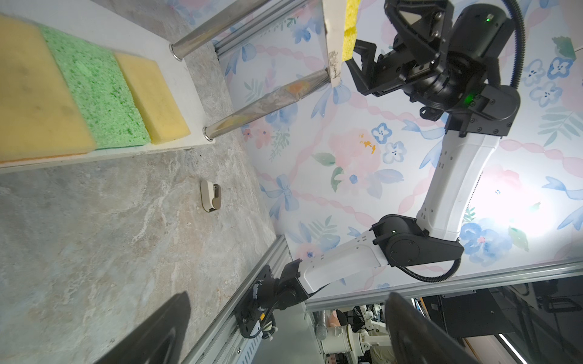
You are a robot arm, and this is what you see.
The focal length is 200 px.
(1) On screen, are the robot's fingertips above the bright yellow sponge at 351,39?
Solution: No.
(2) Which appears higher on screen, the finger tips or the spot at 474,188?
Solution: The spot at 474,188.
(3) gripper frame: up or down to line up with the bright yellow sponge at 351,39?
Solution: up
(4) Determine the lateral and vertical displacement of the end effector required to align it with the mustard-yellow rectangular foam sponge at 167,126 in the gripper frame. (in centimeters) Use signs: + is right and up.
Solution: [-18.2, 2.3]
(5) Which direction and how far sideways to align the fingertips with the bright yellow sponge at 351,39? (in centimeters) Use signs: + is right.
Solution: 6.5
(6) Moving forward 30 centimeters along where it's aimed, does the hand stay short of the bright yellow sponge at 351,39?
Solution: No.
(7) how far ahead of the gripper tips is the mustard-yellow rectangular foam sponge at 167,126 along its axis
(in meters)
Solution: 0.251
